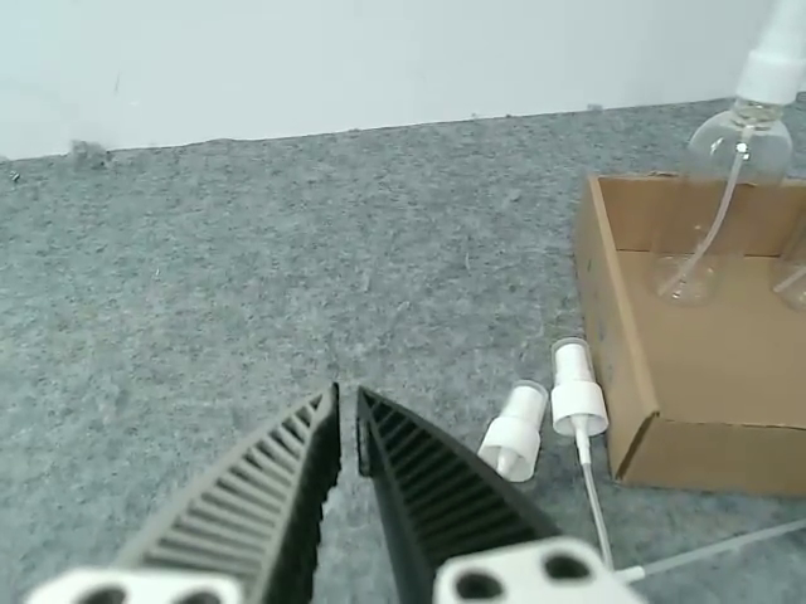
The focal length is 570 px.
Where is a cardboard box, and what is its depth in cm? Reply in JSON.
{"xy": [703, 383], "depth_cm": 27.4}
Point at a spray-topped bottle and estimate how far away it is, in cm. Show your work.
Pixel: (739, 151)
Edge pixels: (696, 130), (784, 174)
Span in the image = √((784 - 696)² + (174 - 130)²) = 98 px
Actual span ≈ 4.5 cm
Distance = focal length · actual span / span in the image = 570 · 4.5 / 98 = 26.2 cm
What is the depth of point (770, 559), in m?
0.216
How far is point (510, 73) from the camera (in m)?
0.454
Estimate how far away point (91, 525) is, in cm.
23.7
